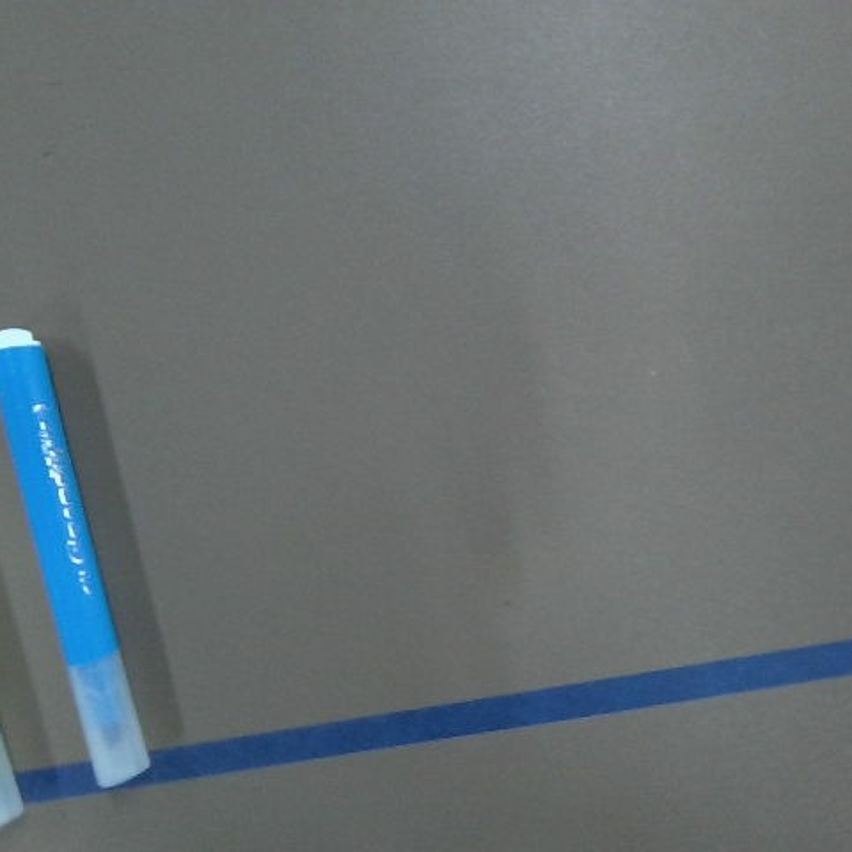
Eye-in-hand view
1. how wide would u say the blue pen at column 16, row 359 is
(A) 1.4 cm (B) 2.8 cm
A
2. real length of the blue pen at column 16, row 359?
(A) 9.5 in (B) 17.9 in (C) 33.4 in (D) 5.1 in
D
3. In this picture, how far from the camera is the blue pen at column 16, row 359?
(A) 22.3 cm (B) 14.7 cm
A
